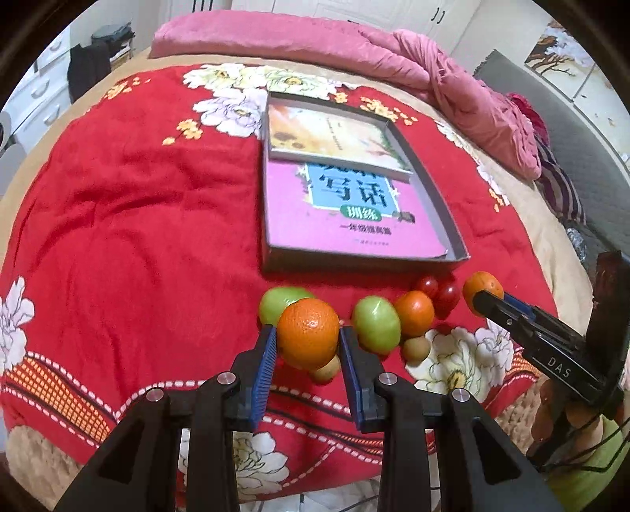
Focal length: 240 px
(1) Estimate the distance between the camera and the shallow dark tray at x=457, y=236.
Solution: About 25.5 cm.
(2) Say whether the red floral blanket at x=118, y=236 sits closer to the lens than point x=437, y=140 does. Reply YES or NO.
Solution: YES
(3) Using depth, how far is point x=437, y=140 from point x=104, y=293?
Solution: I get 60.5 cm.
(4) Give me the depth of point x=302, y=359.
Solution: 11.2 cm.
(5) Need the farther of point x=104, y=293 and point x=401, y=387 from the camera.
Solution: point x=104, y=293
(6) Check whether the distance from the camera to point x=176, y=399 exceeds 3 cm. Reply YES or NO.
Solution: YES
(7) Does point x=479, y=248 appear deeper in the image than point x=327, y=275? Reply YES or NO.
Solution: YES
(8) Give the 3D distance separating the red floral blanket at x=118, y=236 and the shallow dark tray at x=457, y=236.
Solution: That's roughly 36.5 cm.
